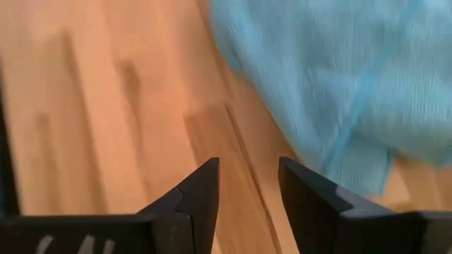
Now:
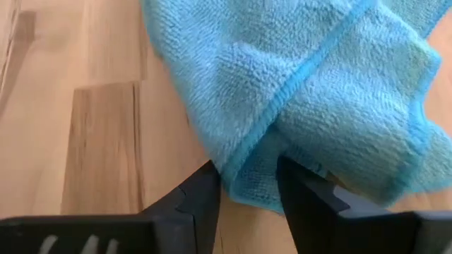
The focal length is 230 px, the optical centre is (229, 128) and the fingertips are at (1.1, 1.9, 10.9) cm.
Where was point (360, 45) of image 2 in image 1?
[411, 47]
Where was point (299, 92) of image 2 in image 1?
[366, 97]
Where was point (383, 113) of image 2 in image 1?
[434, 104]
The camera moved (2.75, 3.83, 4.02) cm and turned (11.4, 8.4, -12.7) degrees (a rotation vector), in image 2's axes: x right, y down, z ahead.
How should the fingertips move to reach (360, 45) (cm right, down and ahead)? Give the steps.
Match in image 1: (411, 47)
Lens distortion: small
Corrected for the turn = (411, 47) rotated by (-11.4, -8.4, 12.7) degrees = (364, 133)
Parallax in y = 133 - 45 = 88 px
Pixels from centre = 133 - 128 = 5 px
Depth = (focal length × move down - pixels from centre × move ahead) / parallax = (230 × 3.83 - 5 × 4.02) / 88 = (880.9 - 20.1) / 88 = 860.8 / 88 = 9.8 cm
Right of the camera = (x - centre x) × depth / focal length = (360 - 229) × 9.8 / 230 = 5.6 cm
Down from the camera = (y - centre y) × depth / focal length = (45 - 128) × 9.8 / 230 = -3.5 cm
From the fingertips = (right, down, depth) - fingertips = (5.6, -3.5, 9.8) - (1.1, 1.9, 10.9) = (4.5, -5.4, -1.1) cm
Between the fingers? no
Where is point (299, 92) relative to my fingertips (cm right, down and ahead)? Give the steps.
Match in image 1: (366, 97)
Lens distortion: small
Corrected for the turn = (366, 97) rotated by (-11.4, -8.4, 12.7) degrees = (323, 169)
Parallax in y = 169 - 92 = 77 px
Pixels from centre = 169 - 128 = 41 px
Depth = (focal length × move down - pixels from centre × move ahead) / parallax = (230 × 3.83 - 41 × 4.02) / 77 = (880.9 - 164.82) / 77 = 716.08 / 77 = 9.3 cm
Right of the camera = (x - centre x) × depth / focal length = (299 - 229) × 9.3 / 230 = 2.8 cm
Down from the camera = (y - centre y) × depth / focal length = (92 - 128) × 9.3 / 230 = -1.5 cm
From the fingertips = (right, down, depth) - fingertips = (2.8, -1.5, 9.3) - (1.1, 1.9, 10.9) = (1.7, -3.4, -1.6) cm
Between the fingers? no
